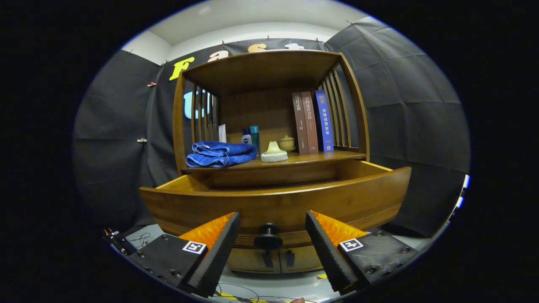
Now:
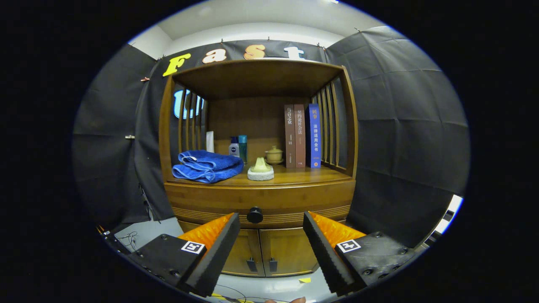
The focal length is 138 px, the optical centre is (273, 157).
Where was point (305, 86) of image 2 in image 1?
[309, 75]
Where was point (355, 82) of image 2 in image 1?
[357, 71]
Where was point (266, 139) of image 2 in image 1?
[277, 129]
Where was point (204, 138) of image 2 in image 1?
[216, 132]
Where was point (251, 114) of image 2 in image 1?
[261, 106]
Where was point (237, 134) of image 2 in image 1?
[248, 126]
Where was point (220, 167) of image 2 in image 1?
[233, 151]
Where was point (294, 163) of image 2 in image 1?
[307, 148]
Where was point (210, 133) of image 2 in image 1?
[222, 126]
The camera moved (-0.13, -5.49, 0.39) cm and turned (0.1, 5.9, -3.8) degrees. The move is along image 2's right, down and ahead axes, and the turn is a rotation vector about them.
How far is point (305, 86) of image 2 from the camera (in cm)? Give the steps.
Same point in image 1: (309, 75)
Lens distortion: too large to triangulate
Depth by eye ≈ 48.5 cm
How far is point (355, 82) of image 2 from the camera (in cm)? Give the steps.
Same point in image 1: (357, 71)
Lens distortion: too large to triangulate
Depth by eye ≈ 77.6 cm
